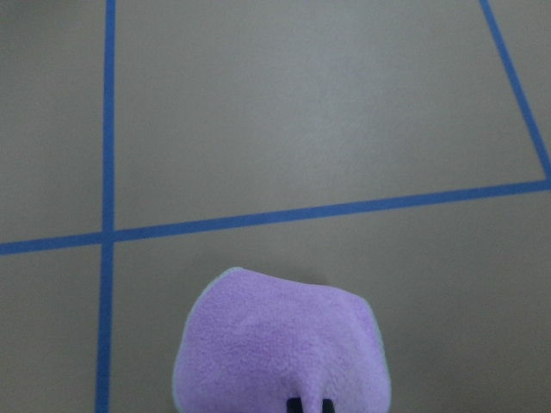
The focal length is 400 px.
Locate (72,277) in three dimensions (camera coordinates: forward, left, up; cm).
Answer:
(32.0, 16.4, -5.8)

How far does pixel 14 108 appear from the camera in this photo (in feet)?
1.213

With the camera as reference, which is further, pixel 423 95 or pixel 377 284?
pixel 423 95

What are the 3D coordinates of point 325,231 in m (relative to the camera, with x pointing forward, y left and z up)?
(0.338, -0.041, -0.023)

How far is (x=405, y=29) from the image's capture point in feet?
1.350

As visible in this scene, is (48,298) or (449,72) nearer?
(48,298)

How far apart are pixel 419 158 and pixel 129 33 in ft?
1.022

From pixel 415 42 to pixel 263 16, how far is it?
6.25 inches

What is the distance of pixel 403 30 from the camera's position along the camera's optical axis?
1.349 feet

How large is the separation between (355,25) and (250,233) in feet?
0.810

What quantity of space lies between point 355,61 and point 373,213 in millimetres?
160

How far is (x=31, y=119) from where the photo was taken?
36.7 cm

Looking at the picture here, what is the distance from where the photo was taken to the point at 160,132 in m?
0.365

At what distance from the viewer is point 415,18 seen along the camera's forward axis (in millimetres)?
417

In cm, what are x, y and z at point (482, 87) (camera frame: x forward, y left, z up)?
(39.0, -20.2, 11.6)

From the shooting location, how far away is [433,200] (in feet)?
1.147

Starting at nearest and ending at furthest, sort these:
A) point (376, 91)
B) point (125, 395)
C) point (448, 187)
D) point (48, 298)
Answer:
point (125, 395), point (48, 298), point (448, 187), point (376, 91)

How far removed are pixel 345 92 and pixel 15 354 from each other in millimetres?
356

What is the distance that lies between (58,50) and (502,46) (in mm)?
448

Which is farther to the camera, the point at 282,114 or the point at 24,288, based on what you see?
the point at 282,114

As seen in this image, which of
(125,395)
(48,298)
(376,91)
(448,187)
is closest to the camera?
(125,395)

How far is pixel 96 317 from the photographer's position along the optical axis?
0.310 meters

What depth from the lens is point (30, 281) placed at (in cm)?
31.8
